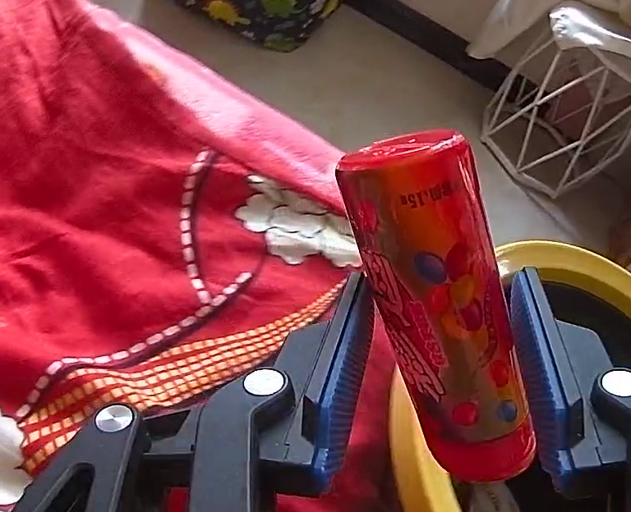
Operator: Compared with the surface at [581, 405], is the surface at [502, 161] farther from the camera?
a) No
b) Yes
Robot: b
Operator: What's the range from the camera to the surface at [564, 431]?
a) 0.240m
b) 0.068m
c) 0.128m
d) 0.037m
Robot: b
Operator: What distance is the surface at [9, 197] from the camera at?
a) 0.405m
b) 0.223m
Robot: b
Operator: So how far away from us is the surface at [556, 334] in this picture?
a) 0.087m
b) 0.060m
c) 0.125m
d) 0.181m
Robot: a
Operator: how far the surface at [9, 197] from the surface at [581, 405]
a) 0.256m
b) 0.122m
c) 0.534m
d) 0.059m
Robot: a
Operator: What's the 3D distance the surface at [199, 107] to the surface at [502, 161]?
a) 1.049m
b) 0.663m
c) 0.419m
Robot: a
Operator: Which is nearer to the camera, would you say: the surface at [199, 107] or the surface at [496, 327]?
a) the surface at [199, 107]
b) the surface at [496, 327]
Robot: b
